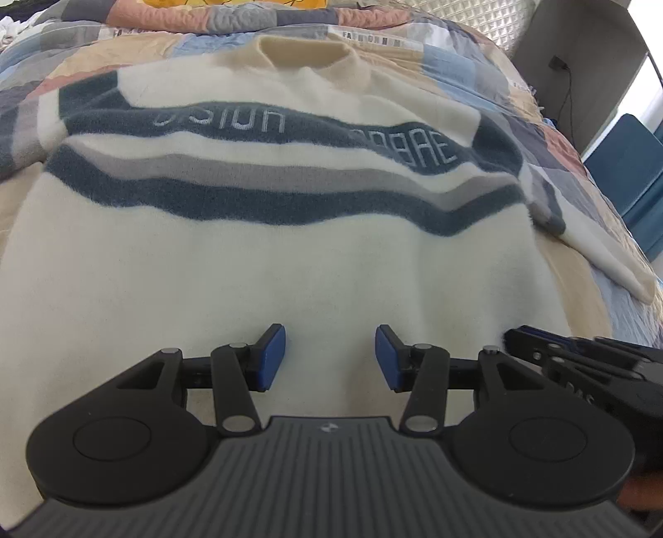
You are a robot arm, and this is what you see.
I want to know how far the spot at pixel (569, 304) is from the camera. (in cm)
The camera is 28.0 centimetres from the spot at pixel (569, 304).
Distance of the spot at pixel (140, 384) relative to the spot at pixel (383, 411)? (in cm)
Approximately 11.7 centimetres.
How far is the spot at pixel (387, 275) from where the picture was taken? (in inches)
Estimated at 7.9 inches.
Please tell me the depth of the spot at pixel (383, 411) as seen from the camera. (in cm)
Estimated at 14.6 centimetres.
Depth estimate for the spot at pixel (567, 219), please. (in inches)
Close to 14.7 inches.
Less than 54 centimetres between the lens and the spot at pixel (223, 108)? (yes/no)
yes
